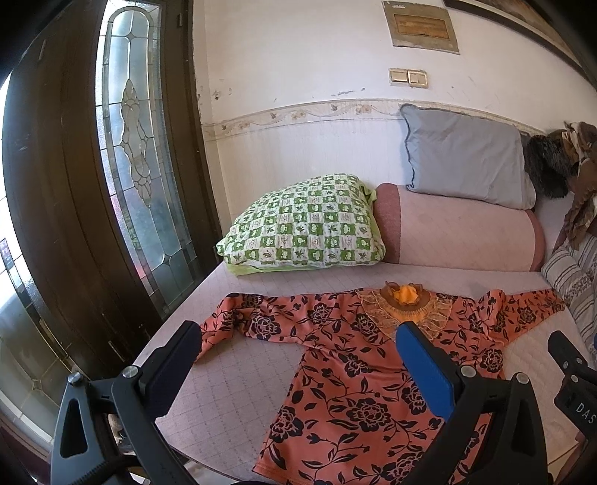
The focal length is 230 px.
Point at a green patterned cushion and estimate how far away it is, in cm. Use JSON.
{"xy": [316, 223], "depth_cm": 69.3}
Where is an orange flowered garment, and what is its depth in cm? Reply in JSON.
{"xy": [353, 420], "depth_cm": 30.1}
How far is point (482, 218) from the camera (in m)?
0.689
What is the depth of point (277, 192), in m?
0.899
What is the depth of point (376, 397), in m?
0.339
